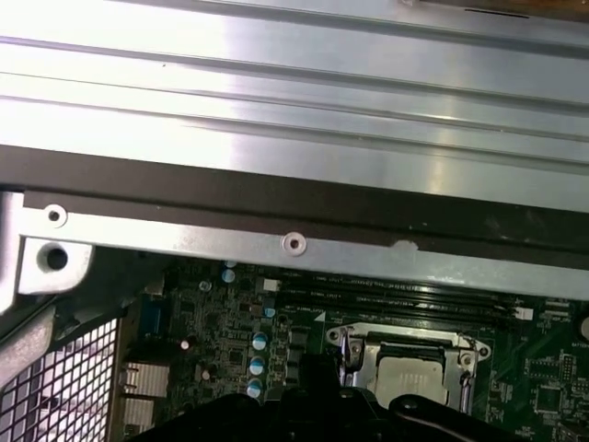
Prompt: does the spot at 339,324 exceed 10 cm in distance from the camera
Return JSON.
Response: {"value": true}

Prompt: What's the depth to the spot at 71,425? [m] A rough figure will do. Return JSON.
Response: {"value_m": 0.15}

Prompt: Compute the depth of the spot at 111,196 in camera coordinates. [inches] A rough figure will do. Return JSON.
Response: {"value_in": 3}

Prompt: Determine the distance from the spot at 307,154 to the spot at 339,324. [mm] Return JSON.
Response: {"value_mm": 114}

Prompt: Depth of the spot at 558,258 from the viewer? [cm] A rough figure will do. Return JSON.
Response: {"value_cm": 8}

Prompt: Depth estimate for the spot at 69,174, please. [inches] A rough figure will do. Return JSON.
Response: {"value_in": 3}

